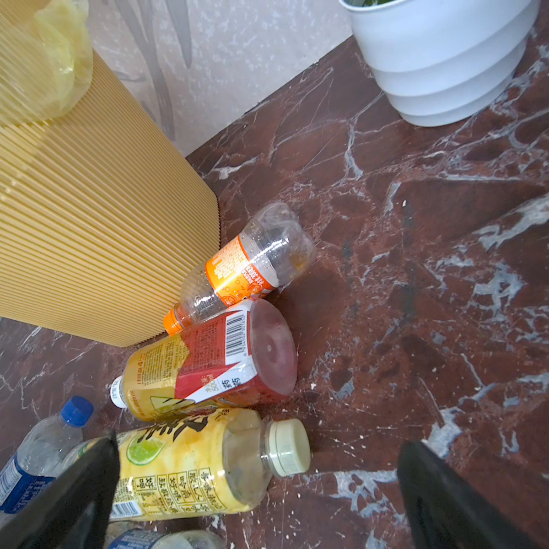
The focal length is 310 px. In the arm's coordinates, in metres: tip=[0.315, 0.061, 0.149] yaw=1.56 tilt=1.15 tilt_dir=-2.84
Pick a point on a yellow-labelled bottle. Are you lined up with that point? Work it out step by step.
Yellow-labelled bottle: at (187, 471)
Where the gripper would land if it went straight down: (378, 474)
Offset right in the image ≈ -0.107 m
Offset up in the image ≈ 0.003 m
Image right, in the arm's axes = (cos(yaw), sin(yaw)) = (cos(1.56), sin(1.56)) = (0.011, 1.000)
Image up, in the arm's axes = (-sin(yaw), cos(yaw)) = (-1.000, 0.011)
Move = offset right × image right + offset up × image up = -0.107 × (0.011, 1.000) + 0.003 × (-1.000, 0.011) = (-0.004, -0.107) m
Goal = tip + move = (0.315, 0.061) + (-0.004, -0.107) = (0.311, -0.046) m
Distance to move = √((-0.004)² + (-0.107)²) = 0.107 m
Lined up (within 0.02 m)? 0.107 ≥ 0.02, so no
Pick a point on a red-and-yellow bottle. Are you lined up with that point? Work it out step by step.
Red-and-yellow bottle: at (206, 370)
Where the gripper would land if it went straight down: (378, 474)
Offset right in the image ≈ -0.088 m
Offset up in the image ≈ 0.060 m
Image right, in the arm's axes = (cos(yaw), sin(yaw)) = (cos(1.56), sin(1.56)) = (0.011, 1.000)
Image up, in the arm's axes = (-sin(yaw), cos(yaw)) = (-1.000, 0.011)
Move = offset right × image right + offset up × image up = -0.088 × (0.011, 1.000) + 0.060 × (-1.000, 0.011) = (-0.061, -0.087) m
Goal = tip + move = (0.315, 0.061) + (-0.061, -0.087) = (0.254, -0.026) m
Distance to move = √((-0.061)² + (-0.087)²) = 0.106 m
Lined up (within 0.02 m)? 0.106 ≥ 0.02, so no
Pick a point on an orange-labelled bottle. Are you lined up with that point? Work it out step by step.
Orange-labelled bottle: at (244, 270)
Where the gripper would land if it went straight down: (378, 474)
Offset right in the image ≈ -0.064 m
Offset up in the image ≈ 0.136 m
Image right, in the arm's axes = (cos(yaw), sin(yaw)) = (cos(1.56), sin(1.56)) = (0.011, 1.000)
Image up, in the arm's axes = (-sin(yaw), cos(yaw)) = (-1.000, 0.011)
Move = offset right × image right + offset up × image up = -0.064 × (0.011, 1.000) + 0.136 × (-1.000, 0.011) = (-0.137, -0.063) m
Goal = tip + move = (0.315, 0.061) + (-0.137, -0.063) = (0.178, -0.002) m
Distance to move = √((-0.137)² + (-0.063)²) = 0.151 m
Lined up (within 0.02 m)? 0.151 ≥ 0.02, so no
